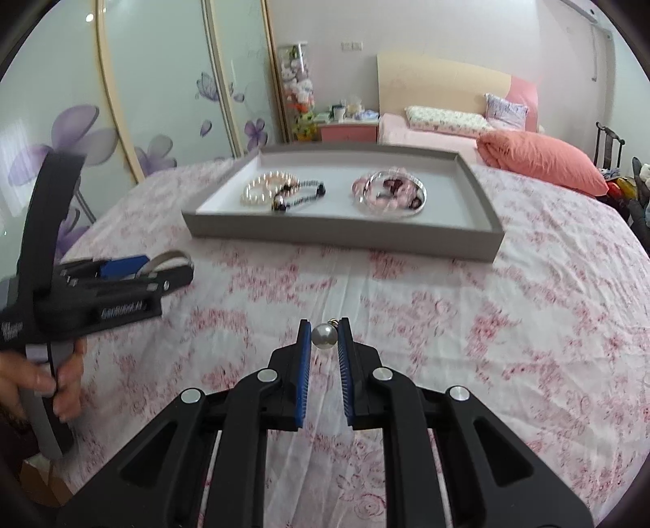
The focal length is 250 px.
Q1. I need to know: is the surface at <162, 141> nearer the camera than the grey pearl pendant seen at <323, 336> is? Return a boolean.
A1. False

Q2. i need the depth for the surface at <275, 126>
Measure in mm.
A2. 1918 mm

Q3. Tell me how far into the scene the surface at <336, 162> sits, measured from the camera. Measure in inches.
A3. 14.3 in

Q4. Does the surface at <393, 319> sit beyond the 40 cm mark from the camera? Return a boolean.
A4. False

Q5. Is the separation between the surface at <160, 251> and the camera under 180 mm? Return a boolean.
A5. False

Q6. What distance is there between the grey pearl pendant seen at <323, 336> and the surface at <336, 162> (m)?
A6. 0.309 m

